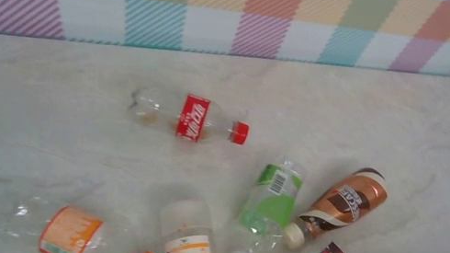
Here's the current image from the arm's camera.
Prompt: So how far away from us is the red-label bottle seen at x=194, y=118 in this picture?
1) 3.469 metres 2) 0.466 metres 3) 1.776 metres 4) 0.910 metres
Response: 2

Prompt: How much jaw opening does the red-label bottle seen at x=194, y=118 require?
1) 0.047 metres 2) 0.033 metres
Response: 2

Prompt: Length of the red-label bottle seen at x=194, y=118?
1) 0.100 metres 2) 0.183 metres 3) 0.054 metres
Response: 3

